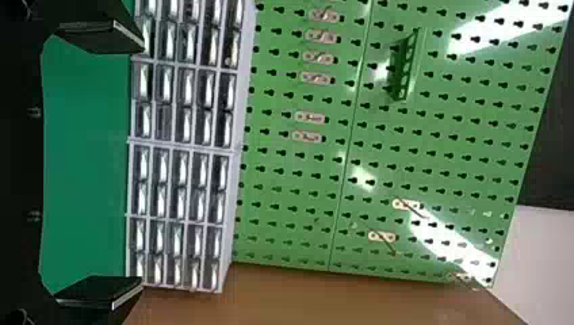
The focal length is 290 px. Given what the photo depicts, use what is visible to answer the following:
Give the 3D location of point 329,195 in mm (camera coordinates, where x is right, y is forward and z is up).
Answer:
(113, 809, -84)

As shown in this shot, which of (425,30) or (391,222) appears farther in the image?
(391,222)

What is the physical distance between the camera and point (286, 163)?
0.79m

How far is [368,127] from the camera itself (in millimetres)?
773

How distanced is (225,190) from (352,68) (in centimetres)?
44.1

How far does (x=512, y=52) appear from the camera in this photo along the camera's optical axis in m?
0.74

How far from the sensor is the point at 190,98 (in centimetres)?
60.1

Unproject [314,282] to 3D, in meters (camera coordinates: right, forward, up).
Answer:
(0.073, 0.809, -0.325)

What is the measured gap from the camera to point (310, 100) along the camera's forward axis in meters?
0.76

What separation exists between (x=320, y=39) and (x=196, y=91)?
0.34 m

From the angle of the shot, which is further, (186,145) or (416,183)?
(416,183)

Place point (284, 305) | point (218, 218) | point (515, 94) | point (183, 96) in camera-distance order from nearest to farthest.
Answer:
point (183, 96) → point (218, 218) → point (284, 305) → point (515, 94)

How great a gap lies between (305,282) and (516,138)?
0.69 metres

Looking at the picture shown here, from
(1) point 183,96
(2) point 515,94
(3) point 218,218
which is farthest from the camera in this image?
(2) point 515,94

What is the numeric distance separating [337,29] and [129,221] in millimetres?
674

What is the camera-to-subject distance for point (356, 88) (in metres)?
0.76

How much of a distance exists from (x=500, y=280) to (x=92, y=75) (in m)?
1.29

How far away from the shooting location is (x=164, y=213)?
642mm

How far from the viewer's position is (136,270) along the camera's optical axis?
67.0 cm

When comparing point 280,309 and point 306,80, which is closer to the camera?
point 280,309

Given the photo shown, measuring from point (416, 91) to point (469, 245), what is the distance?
472 mm

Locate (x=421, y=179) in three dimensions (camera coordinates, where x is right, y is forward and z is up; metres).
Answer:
(0.365, 0.798, -0.039)

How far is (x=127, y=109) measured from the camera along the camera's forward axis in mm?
602
